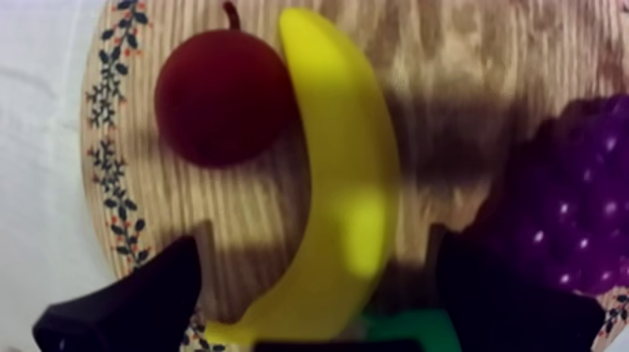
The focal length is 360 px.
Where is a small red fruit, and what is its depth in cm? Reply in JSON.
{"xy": [221, 97], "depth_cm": 11.2}
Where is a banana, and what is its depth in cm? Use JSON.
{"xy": [342, 168], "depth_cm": 12.1}
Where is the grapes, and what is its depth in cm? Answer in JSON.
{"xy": [571, 215], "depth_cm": 10.3}
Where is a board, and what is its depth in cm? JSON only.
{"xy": [450, 66], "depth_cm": 13.8}
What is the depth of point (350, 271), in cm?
12.9
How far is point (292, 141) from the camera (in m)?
0.15
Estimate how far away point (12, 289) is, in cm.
21.8
